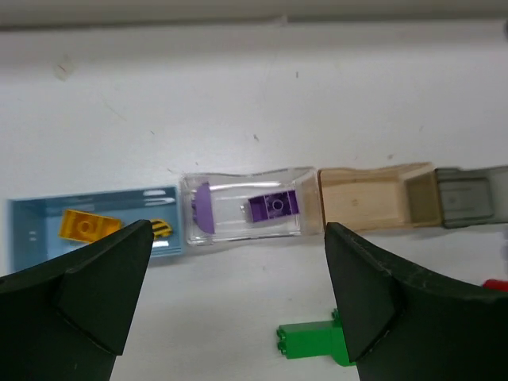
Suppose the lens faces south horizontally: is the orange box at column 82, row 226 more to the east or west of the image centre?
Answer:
east
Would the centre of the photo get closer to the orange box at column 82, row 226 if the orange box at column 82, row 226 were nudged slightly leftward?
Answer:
no
